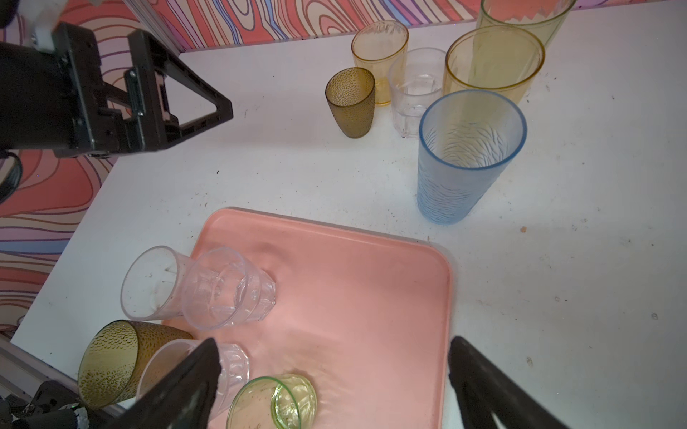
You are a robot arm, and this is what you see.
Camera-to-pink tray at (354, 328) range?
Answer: 29.6 cm.
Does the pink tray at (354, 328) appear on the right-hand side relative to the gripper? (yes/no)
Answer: Yes.
